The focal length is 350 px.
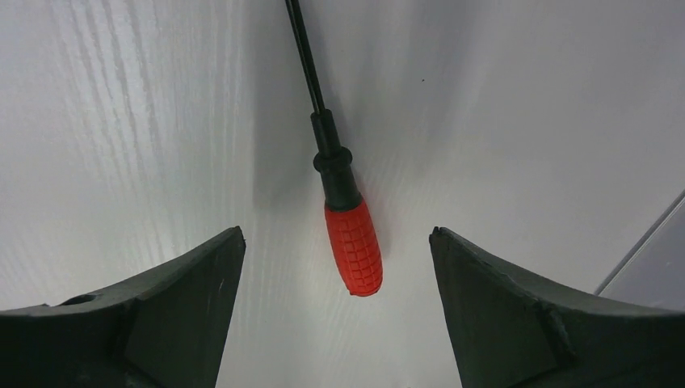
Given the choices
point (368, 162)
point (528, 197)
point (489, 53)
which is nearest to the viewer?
point (489, 53)

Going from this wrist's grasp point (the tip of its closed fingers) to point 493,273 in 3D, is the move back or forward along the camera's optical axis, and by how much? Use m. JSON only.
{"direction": "back", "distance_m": 0.056}

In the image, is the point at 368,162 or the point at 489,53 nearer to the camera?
the point at 489,53

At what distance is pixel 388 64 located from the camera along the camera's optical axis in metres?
0.14

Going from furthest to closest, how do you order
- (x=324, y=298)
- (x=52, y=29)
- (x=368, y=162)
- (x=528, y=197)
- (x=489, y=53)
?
1. (x=324, y=298)
2. (x=528, y=197)
3. (x=368, y=162)
4. (x=489, y=53)
5. (x=52, y=29)

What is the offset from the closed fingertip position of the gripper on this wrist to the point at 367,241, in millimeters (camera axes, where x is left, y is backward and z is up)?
(-14, -16, -5)

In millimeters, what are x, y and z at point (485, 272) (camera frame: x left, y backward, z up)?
(-40, -95, -21)

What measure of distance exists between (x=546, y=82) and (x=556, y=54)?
0.038 ft

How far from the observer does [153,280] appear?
8.8 cm

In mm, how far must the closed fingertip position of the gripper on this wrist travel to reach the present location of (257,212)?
43

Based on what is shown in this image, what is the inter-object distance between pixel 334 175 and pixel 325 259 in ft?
0.21

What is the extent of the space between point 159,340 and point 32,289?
0.15 m

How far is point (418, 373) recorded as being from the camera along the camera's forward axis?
28.6cm

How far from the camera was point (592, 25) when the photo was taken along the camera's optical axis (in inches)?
5.39

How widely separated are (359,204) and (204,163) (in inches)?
2.75

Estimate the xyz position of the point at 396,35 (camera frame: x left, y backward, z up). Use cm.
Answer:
(-2.1, -12.9, 5.9)

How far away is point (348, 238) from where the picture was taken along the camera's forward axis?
0.16 metres

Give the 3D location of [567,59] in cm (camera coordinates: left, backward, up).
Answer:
(-9.4, -14.4, 5.7)

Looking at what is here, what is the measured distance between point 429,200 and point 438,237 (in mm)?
40

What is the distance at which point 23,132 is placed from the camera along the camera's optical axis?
0.425 ft

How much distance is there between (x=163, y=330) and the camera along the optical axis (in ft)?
0.27

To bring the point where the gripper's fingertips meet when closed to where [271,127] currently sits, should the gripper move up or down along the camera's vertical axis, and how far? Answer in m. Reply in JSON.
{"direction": "up", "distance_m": 0.045}

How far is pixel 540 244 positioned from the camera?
0.21 meters

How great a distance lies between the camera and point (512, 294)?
0.265 ft

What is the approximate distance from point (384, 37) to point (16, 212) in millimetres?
169

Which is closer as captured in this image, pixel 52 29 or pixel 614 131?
pixel 52 29

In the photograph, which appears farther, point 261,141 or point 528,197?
point 528,197
